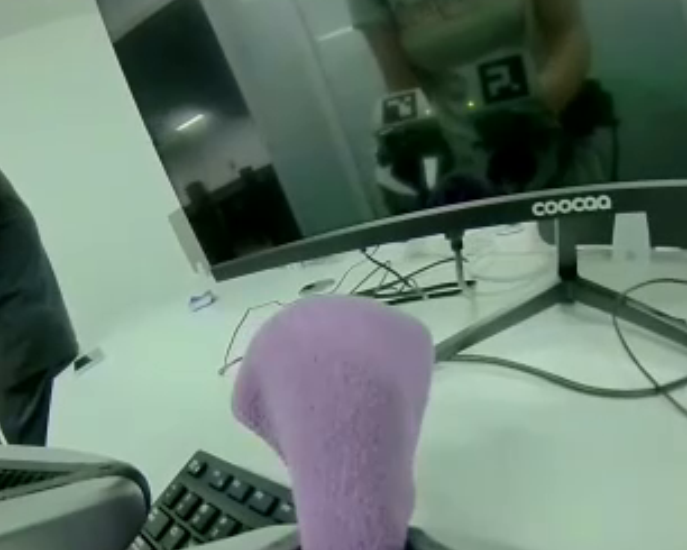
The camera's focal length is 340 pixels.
pixel (506, 232) distance from viewpoint (inches): 21
pixel (394, 548) distance from lens (inches): 3
estimated depth of the soft purple fleece cloth at (333, 416) (inches): 4
pixel (517, 420) camera distance (inches): 7
depth at pixel (459, 481) (inches): 6
pixel (385, 209) depth estimate (inches): 9
range to pixel (268, 198) (inches): 11
